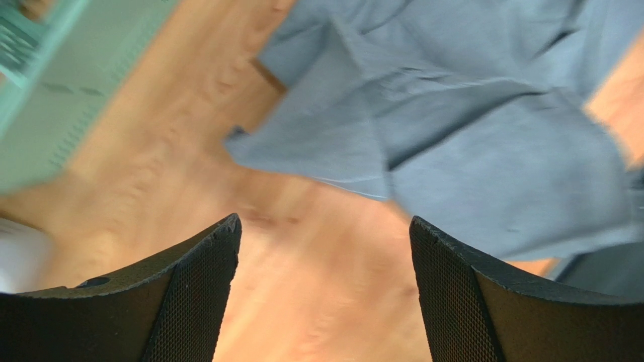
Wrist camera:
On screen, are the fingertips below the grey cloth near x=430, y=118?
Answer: Yes
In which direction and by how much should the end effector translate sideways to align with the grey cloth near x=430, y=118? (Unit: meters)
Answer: Right by 0.091 meters
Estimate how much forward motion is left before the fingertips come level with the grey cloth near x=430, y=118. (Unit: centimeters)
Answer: 14.7 centimeters
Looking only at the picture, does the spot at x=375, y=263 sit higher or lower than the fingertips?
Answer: Lower
